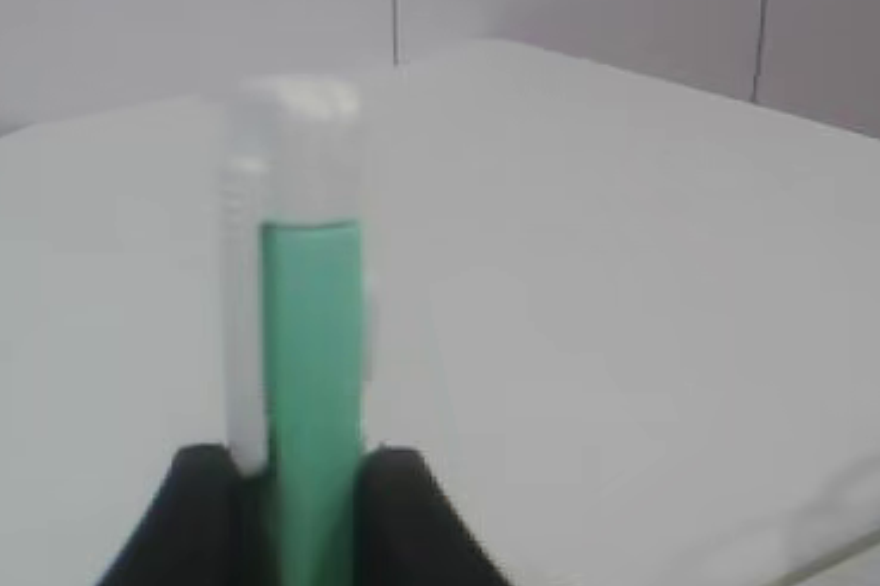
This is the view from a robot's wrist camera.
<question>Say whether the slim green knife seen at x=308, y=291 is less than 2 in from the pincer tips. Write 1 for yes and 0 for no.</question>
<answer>1</answer>
